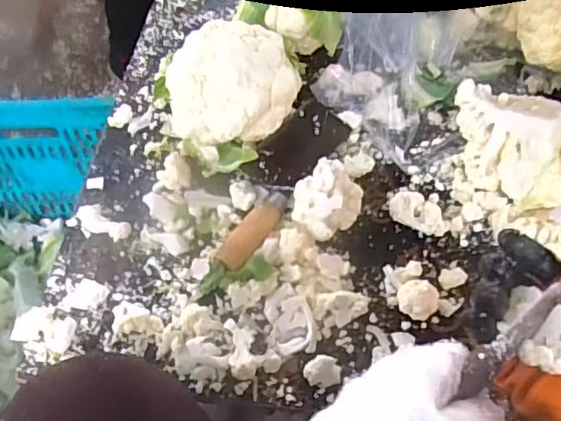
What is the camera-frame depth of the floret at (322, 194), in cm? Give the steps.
Edge pixels: (344, 165), (291, 219)
Physical size across the view ~ 7.4 cm
Apparent size = sqrt((344 - 291)**2 + (219 - 165)**2) = 76 px
Focal length ~ 590 px
Distance = focal length * physical size / apparent size = 590 * 7.4 / 76 = 57.4 cm
